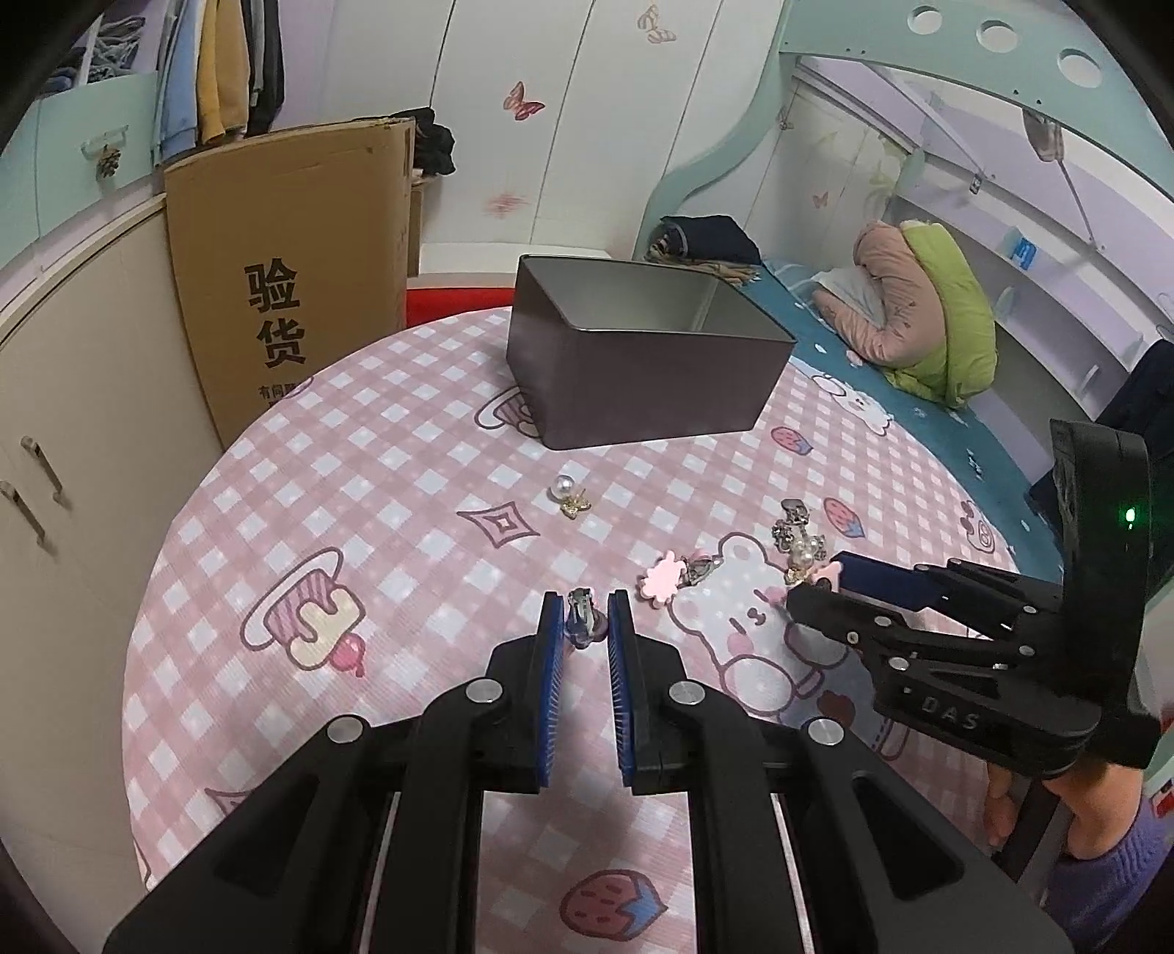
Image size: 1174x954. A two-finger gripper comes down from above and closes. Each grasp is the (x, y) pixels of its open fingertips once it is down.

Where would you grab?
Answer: [[625, 561], [696, 608]]

